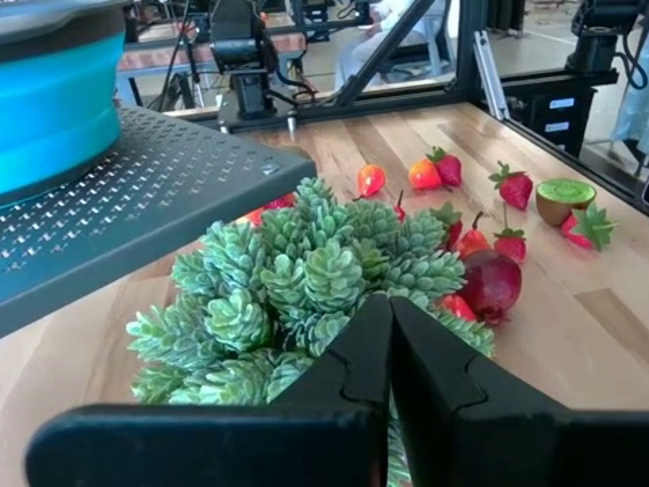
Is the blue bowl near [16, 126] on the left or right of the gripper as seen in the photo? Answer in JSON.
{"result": "left"}
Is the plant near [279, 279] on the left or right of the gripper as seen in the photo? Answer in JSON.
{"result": "left"}
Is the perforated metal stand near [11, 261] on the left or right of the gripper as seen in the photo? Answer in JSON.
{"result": "left"}
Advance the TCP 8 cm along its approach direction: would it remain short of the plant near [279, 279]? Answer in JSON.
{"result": false}
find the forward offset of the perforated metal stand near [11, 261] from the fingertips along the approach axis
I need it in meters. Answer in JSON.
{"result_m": 0.075}
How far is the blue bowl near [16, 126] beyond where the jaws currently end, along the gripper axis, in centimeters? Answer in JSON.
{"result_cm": 11.1}
